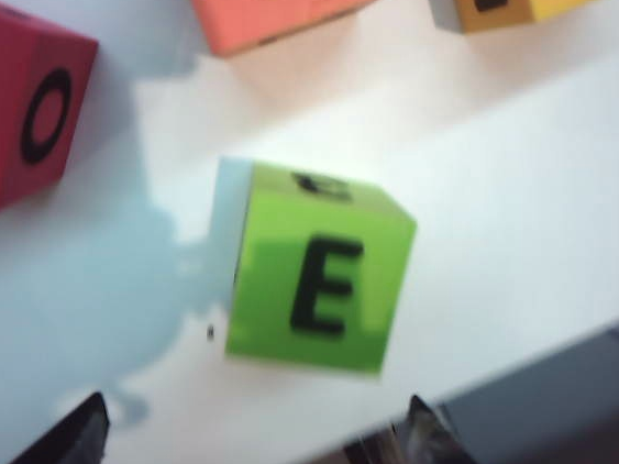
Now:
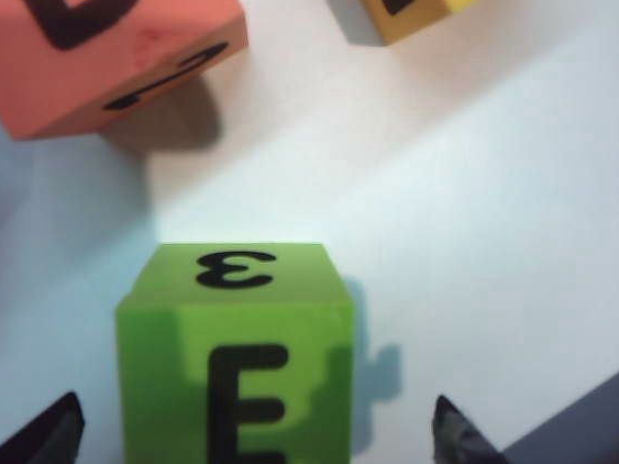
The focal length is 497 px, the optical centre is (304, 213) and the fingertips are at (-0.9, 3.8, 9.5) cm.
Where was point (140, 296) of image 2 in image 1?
[263, 185]
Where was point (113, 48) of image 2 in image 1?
[296, 0]
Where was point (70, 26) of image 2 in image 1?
out of view
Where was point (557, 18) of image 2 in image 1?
[603, 40]
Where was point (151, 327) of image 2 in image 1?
[273, 207]
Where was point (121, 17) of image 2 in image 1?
out of view
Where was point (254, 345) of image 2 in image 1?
[341, 237]
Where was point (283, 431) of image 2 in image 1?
[347, 306]
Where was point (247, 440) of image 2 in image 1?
[322, 307]
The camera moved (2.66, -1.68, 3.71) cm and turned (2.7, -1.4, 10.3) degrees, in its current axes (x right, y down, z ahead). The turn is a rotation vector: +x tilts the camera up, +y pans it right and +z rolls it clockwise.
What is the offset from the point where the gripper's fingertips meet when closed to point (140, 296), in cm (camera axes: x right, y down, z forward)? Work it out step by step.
Match in image 1: (263, 185)
Lens distortion: small
Without the rotation = (263, 185) rotated by (-2.7, 1.4, -10.3) degrees = (273, 215)
Disparity in x = 273 - 140 = 133 px
Pixels from centre = 273 - 304 = -31 px
Depth = (focal length × move right - pixels from centre × move ahead) / disparity = (497 × 2.66 - (-31) × 3.71) / 133 = (1322.02 - (-115.01)) / 133 = 1437.03 / 133 = 10.8 cm
Right of the camera = (x - centre x) × depth / focal length = (140 - 304) × 10.8 / 497 = -3.6 cm
Down from the camera = (y - centre y) × depth / focal length = (296 - 213) × 10.8 / 497 = 1.8 cm
From the fingertips = (right, down, depth) - fingertips = (-3.6, 1.8, 10.8) - (-0.9, 3.8, 9.5) = (-2.7, -2.0, 1.3) cm
Between the fingers? no
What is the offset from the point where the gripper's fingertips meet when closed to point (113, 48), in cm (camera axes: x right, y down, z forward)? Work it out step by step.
Match in image 1: (296, 0)
Lens distortion: small
Without the rotation = (296, 0) rotated by (-2.7, 1.4, -10.3) degrees = (273, 31)
Disparity in x = 273 - 113 = 160 px
Pixels from centre = 273 - 304 = -31 px
Depth = (focal length × move right - pixels from centre × move ahead) / disparity = (497 × 2.66 - (-31) × 3.71) / 160 = (1322.02 - (-115.01)) / 160 = 1437.03 / 160 = 9.0 cm
Right of the camera = (x - centre x) × depth / focal length = (113 - 304) × 9.0 / 497 = -3.5 cm
Down from the camera = (y - centre y) × depth / focal length = (48 - 213) × 9.0 / 497 = -3.0 cm
From the fingertips = (right, down, depth) - fingertips = (-3.5, -3.0, 9.0) - (-0.9, 3.8, 9.5) = (-2.6, -6.8, -0.5) cm
Between the fingers? no
